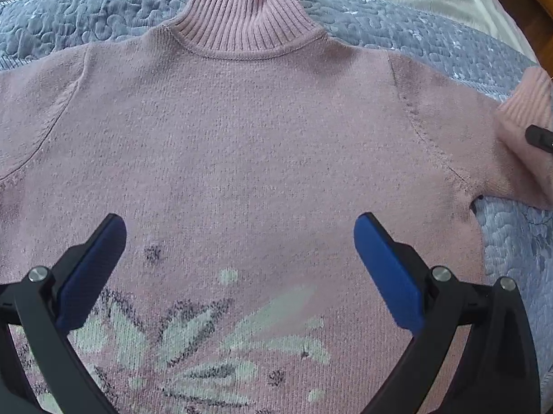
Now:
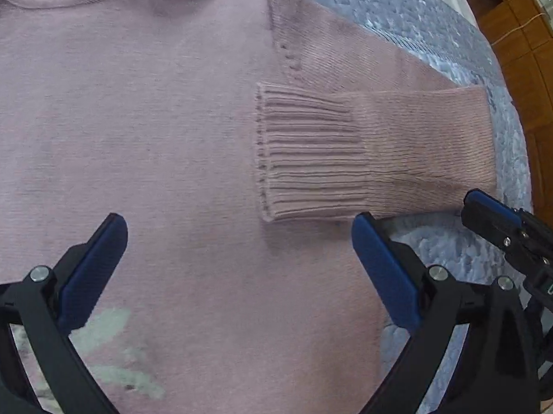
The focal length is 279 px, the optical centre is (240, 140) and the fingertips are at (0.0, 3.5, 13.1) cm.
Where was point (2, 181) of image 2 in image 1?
[206, 187]
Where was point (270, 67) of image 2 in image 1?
[398, 112]
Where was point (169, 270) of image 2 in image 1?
[345, 253]
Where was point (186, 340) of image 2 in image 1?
[355, 309]
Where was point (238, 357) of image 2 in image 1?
[388, 323]
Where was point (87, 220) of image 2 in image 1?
[288, 217]
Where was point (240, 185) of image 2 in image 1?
[389, 193]
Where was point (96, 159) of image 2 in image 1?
[290, 174]
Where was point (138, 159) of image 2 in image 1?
[321, 174]
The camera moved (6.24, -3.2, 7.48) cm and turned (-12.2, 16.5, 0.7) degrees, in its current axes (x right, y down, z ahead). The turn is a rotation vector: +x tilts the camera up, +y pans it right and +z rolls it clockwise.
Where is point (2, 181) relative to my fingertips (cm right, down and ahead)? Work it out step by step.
Match in image 1: (206, 187)
Lens distortion: too large to triangulate
Estimated depth ≈ 12.3 cm
Right of the camera ≈ -14.7 cm
Down from the camera ≈ 2.5 cm
Offset = (right, down, depth) - fingertips = (-14.7, 2.5, 12.3) - (0.0, 3.5, 13.1) = (-14.7, -1.0, -0.8) cm
Between the fingers? no
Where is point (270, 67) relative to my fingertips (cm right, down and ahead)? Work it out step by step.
Match in image 1: (398, 112)
Lens distortion: too large to triangulate
Estimated depth ≈ 20.0 cm
Right of the camera ≈ 2.2 cm
Down from the camera ≈ -5.4 cm
Offset = (right, down, depth) - fingertips = (2.2, -5.4, 20.0) - (0.0, 3.5, 13.1) = (2.2, -8.9, 6.9) cm
Between the fingers? no
